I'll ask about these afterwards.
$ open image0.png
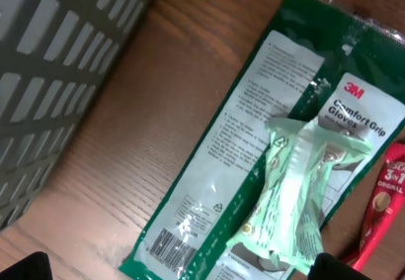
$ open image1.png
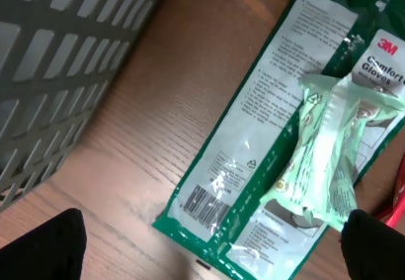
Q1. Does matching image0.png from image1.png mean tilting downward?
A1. no

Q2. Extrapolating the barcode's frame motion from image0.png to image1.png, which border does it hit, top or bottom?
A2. top

